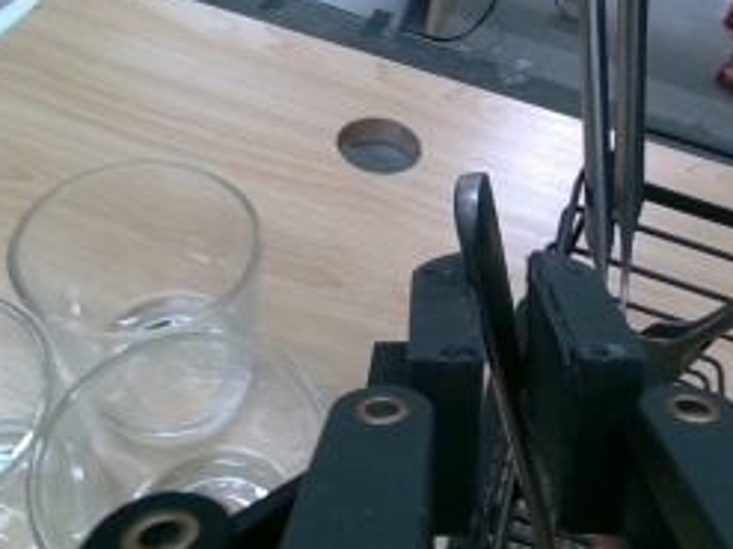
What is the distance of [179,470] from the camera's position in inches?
9.45

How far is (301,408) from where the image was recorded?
7.67 inches

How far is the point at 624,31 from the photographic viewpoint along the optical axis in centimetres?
15.4

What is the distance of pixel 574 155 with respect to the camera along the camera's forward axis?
39.1cm

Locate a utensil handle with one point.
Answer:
(482, 250)

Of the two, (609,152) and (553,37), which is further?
(553,37)

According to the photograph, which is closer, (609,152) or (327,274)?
(609,152)

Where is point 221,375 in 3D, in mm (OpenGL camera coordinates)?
(-46, -33, -216)

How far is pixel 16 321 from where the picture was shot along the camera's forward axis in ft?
0.631

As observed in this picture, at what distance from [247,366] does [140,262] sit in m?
0.074

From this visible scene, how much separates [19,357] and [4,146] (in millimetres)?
173

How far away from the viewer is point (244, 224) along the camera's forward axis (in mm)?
226

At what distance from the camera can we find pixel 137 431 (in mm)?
216

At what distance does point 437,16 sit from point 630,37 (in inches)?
62.89

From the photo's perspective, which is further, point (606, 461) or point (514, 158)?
point (514, 158)

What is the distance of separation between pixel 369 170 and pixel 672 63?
169.8cm

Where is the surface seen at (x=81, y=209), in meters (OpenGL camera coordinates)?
(-0.093, 0.022, -0.227)

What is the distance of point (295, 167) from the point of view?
14.20 inches
